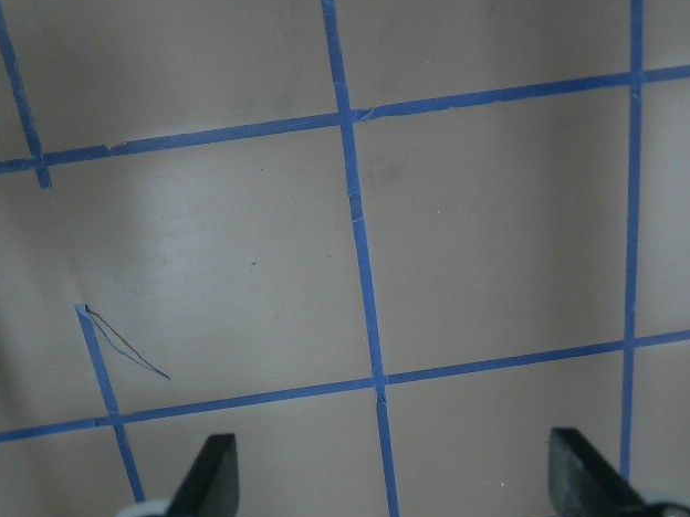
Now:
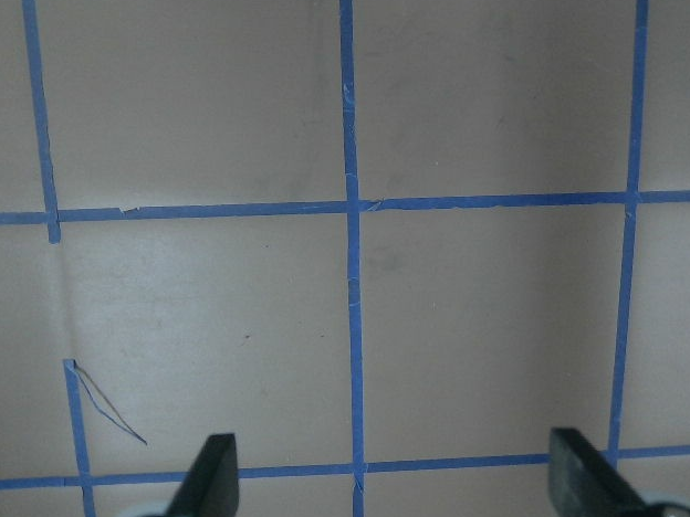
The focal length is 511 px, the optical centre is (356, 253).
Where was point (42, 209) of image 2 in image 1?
[28, 154]
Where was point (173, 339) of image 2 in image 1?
[180, 274]
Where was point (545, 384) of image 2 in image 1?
[558, 281]
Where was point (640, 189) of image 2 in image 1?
[644, 68]
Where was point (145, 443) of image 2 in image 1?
[168, 378]
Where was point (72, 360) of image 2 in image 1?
[84, 305]
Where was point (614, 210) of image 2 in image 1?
[618, 93]
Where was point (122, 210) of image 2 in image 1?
[108, 147]
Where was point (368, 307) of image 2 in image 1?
[372, 221]
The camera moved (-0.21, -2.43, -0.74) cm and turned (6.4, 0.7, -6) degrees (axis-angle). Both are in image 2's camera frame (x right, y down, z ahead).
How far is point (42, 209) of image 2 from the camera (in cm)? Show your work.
Match in image 1: (28, 154)
Lens distortion: small
Corrected for the turn = (28, 154) rotated by (-6.4, -0.7, 6) degrees = (35, 178)
Shift in y = 178 - 209 = -31 px
Pixels from centre = 178 - 253 = -75 px
Depth = (focal length × move down - pixels from centre × move ahead) / shift = (511 × (-2.43) - (-75) × (-0.74)) / (-31) = (-1241.73 - 55.5) / (-31) = -1297.23 / (-31) = 41.8 cm
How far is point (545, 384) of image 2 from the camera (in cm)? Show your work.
Match in image 1: (558, 281)
Lens distortion: small
Corrected for the turn = (558, 281) rotated by (-6.4, -0.7, 6) degrees = (547, 359)
Shift in y = 359 - 384 = -25 px
Pixels from centre = 359 - 253 = 106 px
Depth = (focal length × move down - pixels from centre × move ahead) / shift = (511 × (-2.43) - 106 × (-0.74)) / (-25) = (-1241.73 - (-78.44)) / (-25) = -1163.29 / (-25) = 46.5 cm
